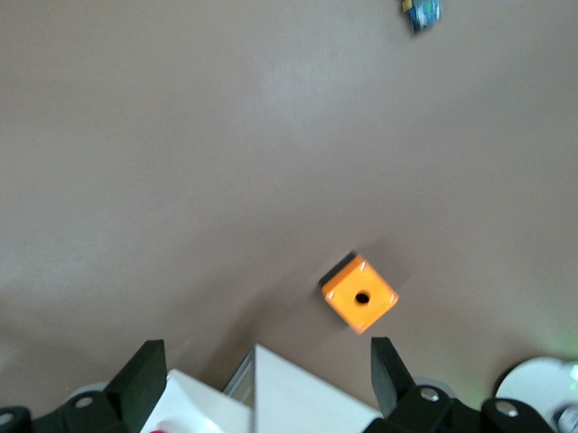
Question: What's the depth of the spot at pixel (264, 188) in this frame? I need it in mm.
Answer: Approximately 506mm

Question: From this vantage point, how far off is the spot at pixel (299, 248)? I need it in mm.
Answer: Approximately 525mm

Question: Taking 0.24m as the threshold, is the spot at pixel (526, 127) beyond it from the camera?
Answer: Yes

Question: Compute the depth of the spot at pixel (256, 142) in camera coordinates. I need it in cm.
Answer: Approximately 49.4cm

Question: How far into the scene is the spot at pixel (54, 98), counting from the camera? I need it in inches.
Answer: Approximately 18.3in

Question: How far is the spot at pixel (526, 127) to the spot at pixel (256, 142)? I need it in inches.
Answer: Approximately 15.9in

